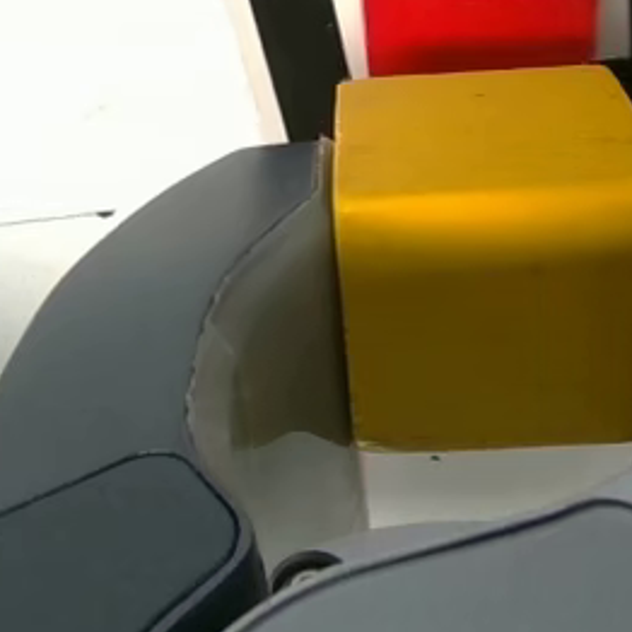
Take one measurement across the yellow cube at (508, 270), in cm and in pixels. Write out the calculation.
Actual size: about 5.1 cm
Opposite edges: (499, 72), (517, 443)
Size in pixels = sqrt((517 - 499)^2 + (443 - 72)^2) = 371 px
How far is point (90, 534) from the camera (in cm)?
7.0
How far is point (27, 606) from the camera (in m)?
0.07
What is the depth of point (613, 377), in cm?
11.2
